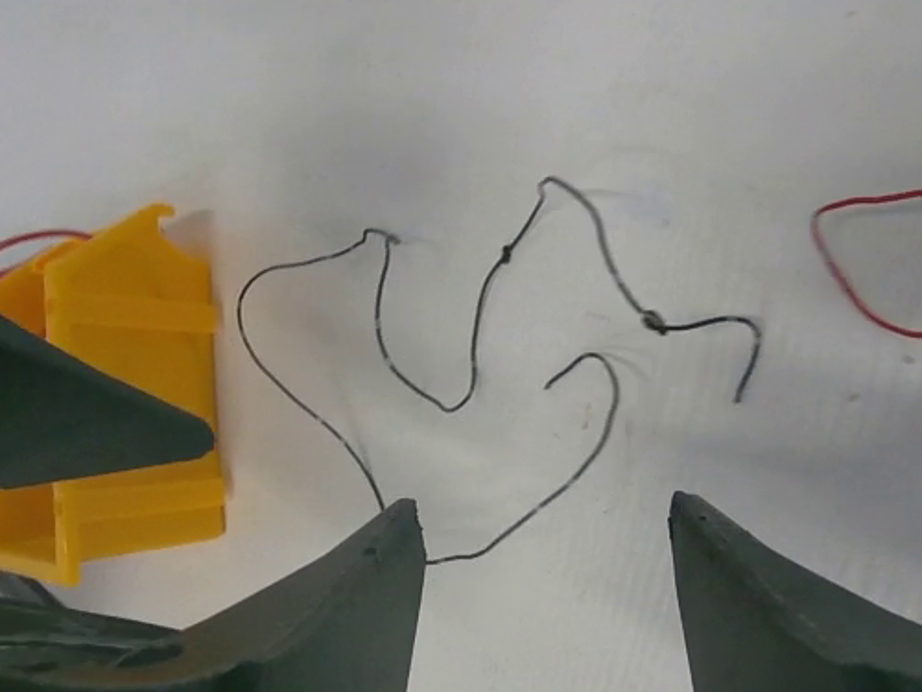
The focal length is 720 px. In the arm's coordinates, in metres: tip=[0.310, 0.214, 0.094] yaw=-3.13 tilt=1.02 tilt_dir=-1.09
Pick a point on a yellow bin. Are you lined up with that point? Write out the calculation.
Yellow bin: pixel (118, 298)
Where the gripper would land if it went straight down: (713, 481)
Offset right in the picture: about -0.265 m
Offset up in the picture: about 0.074 m
Picture right, in the arm's axes = (cos(yaw), sin(yaw)) = (cos(-3.13), sin(-3.13)) = (-1.000, -0.012)
Picture up, in the arm's axes = (-sin(yaw), cos(yaw)) = (0.012, -1.000)
Move = offset right * picture right + offset up * picture up = -0.265 * (-1.000, -0.012) + 0.074 * (0.012, -1.000) = (0.266, -0.071) m
Target = tip + move = (0.310, 0.214) + (0.266, -0.071) = (0.576, 0.143) m
Length of the move = sqrt(0.266^2 + (-0.071)^2) = 0.275 m
Lined up (within 0.02 m)? 0.275 >= 0.02, so no
